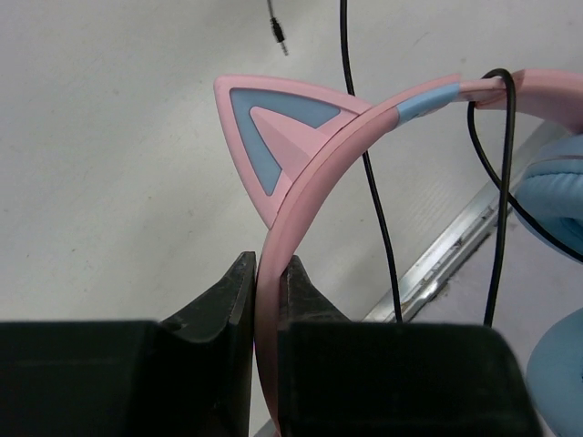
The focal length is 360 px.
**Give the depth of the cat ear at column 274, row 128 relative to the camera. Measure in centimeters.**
11.9 centimeters.

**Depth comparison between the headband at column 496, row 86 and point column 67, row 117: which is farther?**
Point column 67, row 117.

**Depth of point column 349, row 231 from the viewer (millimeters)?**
369 millimeters.

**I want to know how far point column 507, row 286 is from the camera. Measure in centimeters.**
36.8 centimeters.

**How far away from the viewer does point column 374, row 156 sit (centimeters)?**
37.3 centimeters.

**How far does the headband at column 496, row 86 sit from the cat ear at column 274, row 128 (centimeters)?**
7.9 centimeters.

